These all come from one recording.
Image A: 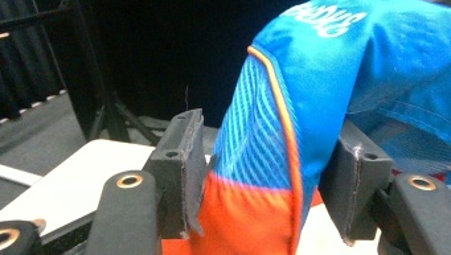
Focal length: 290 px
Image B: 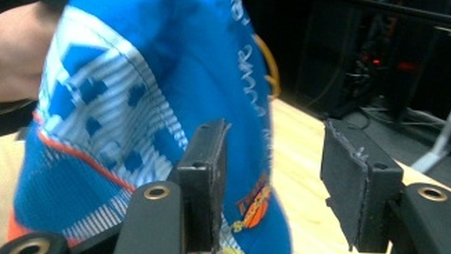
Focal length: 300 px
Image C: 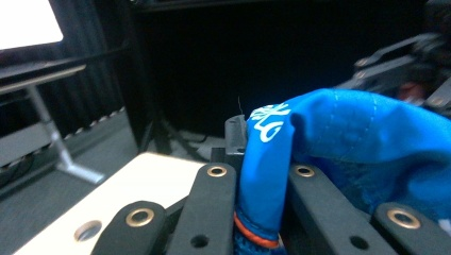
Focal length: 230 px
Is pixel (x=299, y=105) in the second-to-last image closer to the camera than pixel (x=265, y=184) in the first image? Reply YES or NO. NO.
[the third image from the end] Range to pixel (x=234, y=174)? 10.2 centimetres.
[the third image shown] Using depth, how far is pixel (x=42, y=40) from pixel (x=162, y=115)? 111.1 centimetres.
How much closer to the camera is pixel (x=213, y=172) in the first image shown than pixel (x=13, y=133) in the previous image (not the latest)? 46.9 centimetres.
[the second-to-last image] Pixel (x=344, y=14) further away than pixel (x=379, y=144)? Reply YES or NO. NO.
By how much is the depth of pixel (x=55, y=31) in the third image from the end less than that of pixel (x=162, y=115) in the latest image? 22.0 centimetres.
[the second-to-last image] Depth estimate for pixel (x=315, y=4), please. 146.1 centimetres.
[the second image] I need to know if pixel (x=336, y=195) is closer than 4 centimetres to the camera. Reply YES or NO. NO.
